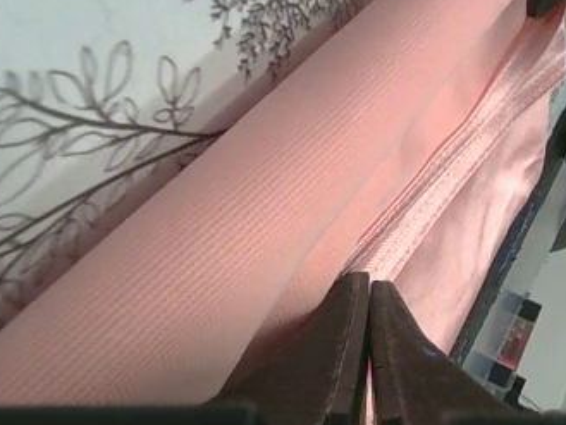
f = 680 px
Comparing the point at (71, 241) with the point at (315, 9), the nearer to the camera is the point at (71, 241).
Given the point at (79, 36) and the point at (296, 215), the farther one from the lens is the point at (296, 215).
Looking through the camera, the point at (33, 191) is about 7 centimeters away.
